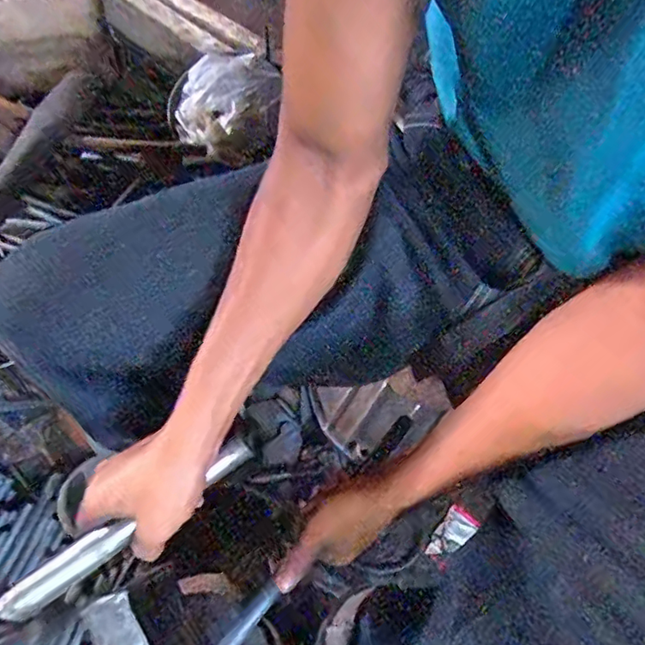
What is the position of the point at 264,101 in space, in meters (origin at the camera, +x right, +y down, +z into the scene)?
(-0.095, -0.360, 0.874)

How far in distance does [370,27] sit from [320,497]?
0.662 m

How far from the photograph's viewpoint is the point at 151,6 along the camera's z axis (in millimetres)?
1149

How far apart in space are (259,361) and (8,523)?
567 millimetres

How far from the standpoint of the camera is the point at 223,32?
4.054 ft

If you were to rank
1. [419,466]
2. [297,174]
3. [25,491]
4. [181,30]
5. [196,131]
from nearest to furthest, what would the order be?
[297,174] < [419,466] < [25,491] < [196,131] < [181,30]

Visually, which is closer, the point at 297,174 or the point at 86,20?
the point at 297,174

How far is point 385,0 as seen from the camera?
0.288 meters

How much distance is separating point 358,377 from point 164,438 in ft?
0.601

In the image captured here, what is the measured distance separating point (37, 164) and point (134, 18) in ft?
1.552

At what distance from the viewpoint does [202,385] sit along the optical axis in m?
0.389

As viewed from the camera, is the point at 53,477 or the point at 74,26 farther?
the point at 74,26

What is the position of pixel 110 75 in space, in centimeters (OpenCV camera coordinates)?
(-42.3, -49.1, 106.3)

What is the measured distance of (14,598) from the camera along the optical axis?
0.392 metres

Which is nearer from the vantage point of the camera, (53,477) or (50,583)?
(50,583)

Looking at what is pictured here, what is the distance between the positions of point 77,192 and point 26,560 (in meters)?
0.569

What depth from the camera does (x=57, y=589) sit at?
401mm

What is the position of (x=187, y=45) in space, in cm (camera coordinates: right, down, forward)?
(-31.0, -63.4, 122.5)

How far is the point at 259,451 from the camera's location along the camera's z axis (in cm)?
83.8

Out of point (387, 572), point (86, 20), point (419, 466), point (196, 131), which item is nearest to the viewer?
point (419, 466)

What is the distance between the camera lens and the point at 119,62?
107.2 centimetres

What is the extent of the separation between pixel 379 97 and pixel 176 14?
108.4 cm

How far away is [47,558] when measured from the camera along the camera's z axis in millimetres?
740
